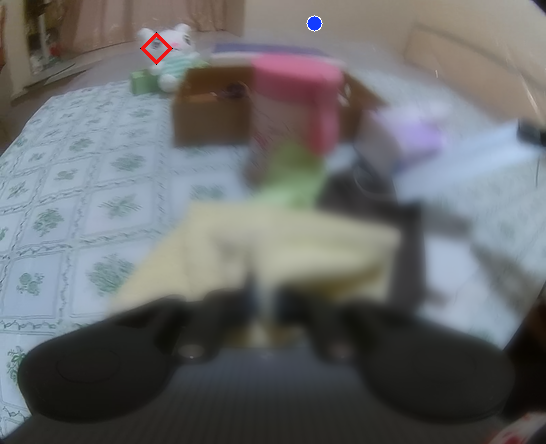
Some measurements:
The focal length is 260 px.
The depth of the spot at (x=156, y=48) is four hundred eighteen millimetres.
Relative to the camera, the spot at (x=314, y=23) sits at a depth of one thousand one hundred seventy-five millimetres.
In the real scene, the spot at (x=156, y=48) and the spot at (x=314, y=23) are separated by one thousand two hundred seven millimetres, point to point.
